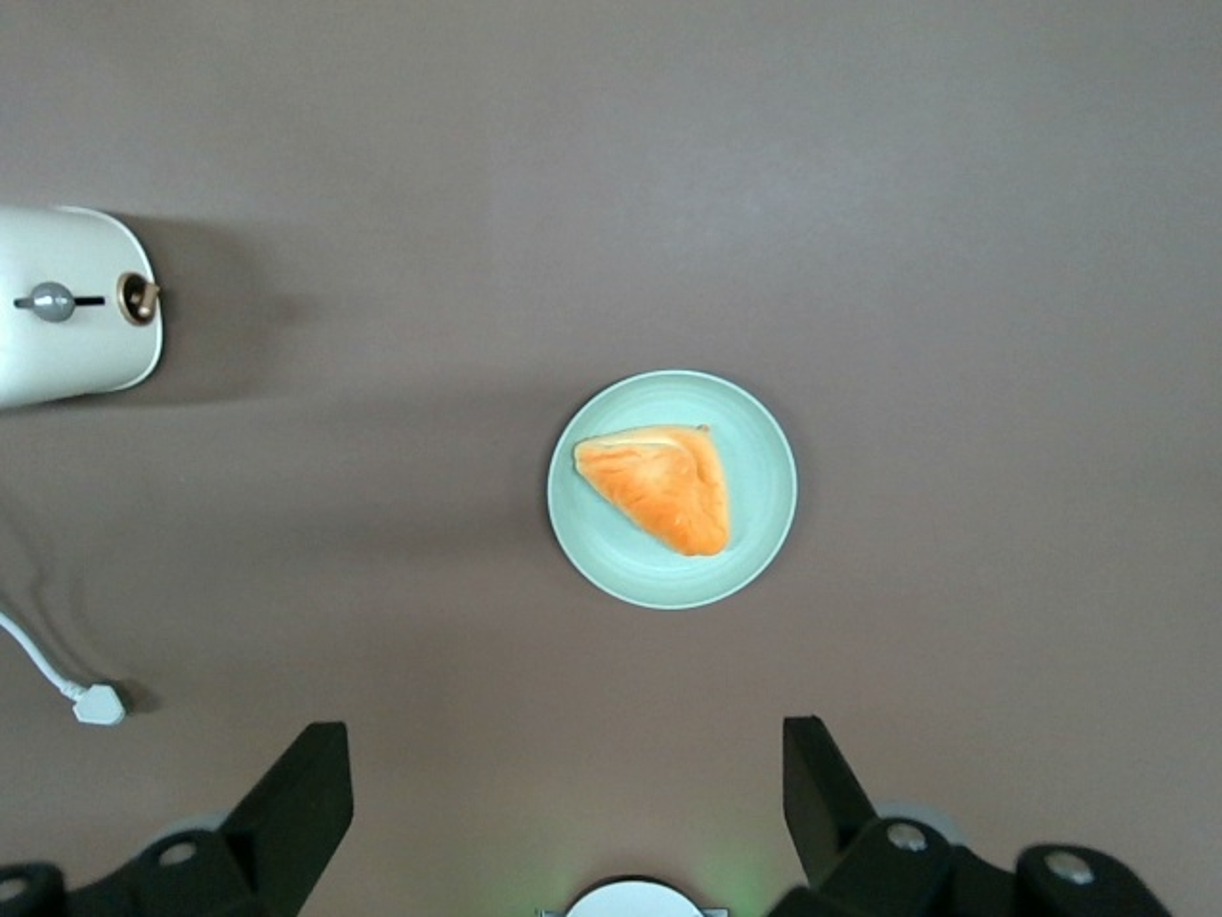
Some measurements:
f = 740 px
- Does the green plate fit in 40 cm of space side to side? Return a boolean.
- true
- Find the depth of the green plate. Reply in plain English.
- The distance between the camera and the green plate comes out to 61.7 cm.
